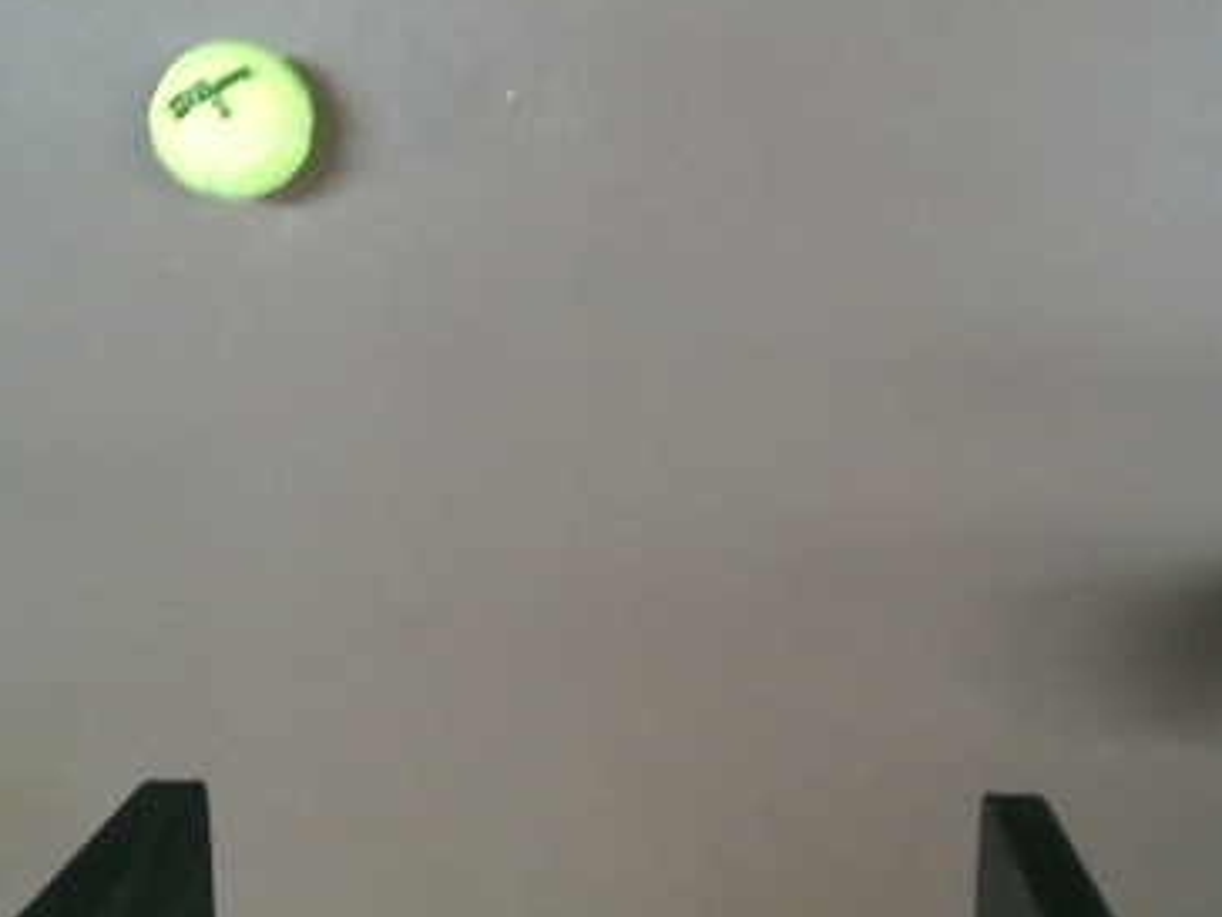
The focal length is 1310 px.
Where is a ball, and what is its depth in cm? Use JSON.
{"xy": [233, 115], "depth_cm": 55.4}
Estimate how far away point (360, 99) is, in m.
0.610
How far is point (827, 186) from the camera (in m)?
0.614
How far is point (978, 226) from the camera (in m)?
0.616
